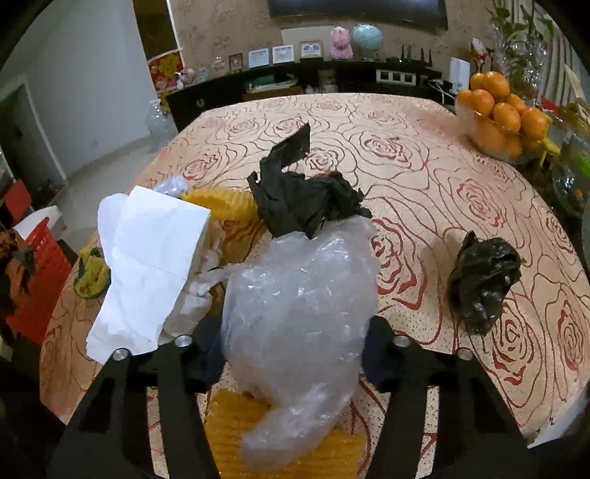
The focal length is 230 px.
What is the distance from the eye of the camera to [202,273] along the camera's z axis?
0.458ft

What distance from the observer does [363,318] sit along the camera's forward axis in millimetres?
93

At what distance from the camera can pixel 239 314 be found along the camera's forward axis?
0.296 ft

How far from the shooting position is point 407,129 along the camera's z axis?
1.006ft

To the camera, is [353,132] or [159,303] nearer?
[159,303]

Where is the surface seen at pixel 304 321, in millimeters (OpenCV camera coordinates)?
(5, 31, 87)

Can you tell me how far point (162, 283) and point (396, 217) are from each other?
7.21 inches

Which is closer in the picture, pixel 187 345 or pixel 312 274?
pixel 187 345

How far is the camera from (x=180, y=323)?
0.12m

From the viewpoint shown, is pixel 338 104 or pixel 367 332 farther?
pixel 338 104

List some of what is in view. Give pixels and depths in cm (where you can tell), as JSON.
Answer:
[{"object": "crumpled clear plastic bag", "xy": [299, 313]}, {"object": "black plastic wad", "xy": [479, 280], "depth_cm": 8.6}, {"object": "yellow foam net", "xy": [229, 435]}, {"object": "white paper sheet", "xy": [148, 265], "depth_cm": 11.5}, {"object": "tablecloth", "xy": [424, 165], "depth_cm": 23.1}]

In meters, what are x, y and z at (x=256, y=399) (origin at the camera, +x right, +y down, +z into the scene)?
(-0.017, 0.075, 0.089)

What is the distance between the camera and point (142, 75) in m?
1.23

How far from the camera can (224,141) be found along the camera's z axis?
343 mm

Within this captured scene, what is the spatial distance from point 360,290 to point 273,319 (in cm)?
4.0

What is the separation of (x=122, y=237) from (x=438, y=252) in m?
0.23

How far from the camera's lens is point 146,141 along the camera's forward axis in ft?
5.77

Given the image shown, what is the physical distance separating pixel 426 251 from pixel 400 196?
0.223ft
